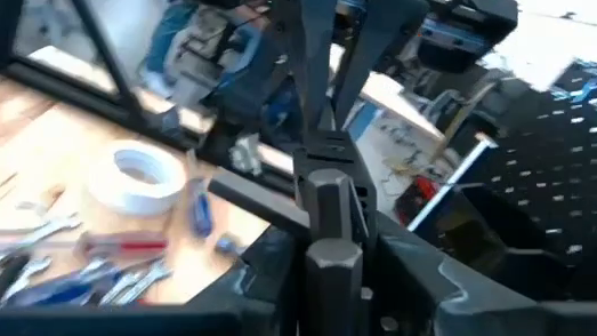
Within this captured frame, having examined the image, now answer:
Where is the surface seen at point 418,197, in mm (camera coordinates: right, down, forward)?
(907, 220, 2832)

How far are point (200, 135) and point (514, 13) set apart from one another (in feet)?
1.90

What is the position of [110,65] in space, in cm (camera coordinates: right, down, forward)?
(-29.2, -15.8, 56.1)

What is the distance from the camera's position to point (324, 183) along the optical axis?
84 mm

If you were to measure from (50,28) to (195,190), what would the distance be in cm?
238.5

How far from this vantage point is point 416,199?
284.3 cm

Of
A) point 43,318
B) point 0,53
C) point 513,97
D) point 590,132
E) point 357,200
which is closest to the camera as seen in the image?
point 43,318

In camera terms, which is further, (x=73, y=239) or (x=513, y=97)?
(x=513, y=97)

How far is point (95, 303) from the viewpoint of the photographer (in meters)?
0.34

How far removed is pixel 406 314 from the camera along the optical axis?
2.80 inches

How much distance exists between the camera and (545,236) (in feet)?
1.27

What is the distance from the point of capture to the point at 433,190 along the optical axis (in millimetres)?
2723

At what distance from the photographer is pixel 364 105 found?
2.21 metres

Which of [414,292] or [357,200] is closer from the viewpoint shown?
[414,292]

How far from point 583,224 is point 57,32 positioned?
109.08 inches

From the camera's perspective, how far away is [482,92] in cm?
385.1

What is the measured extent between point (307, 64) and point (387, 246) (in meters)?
0.12

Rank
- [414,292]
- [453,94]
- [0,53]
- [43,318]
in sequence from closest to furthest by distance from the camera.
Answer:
1. [43,318]
2. [414,292]
3. [0,53]
4. [453,94]

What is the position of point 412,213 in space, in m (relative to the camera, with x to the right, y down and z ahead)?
(0.848, 0.335, 2.782)

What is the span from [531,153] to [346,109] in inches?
13.77

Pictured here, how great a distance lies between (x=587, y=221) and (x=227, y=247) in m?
0.40

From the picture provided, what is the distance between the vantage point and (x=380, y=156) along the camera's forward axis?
3.95 metres

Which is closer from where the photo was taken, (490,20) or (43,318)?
(43,318)
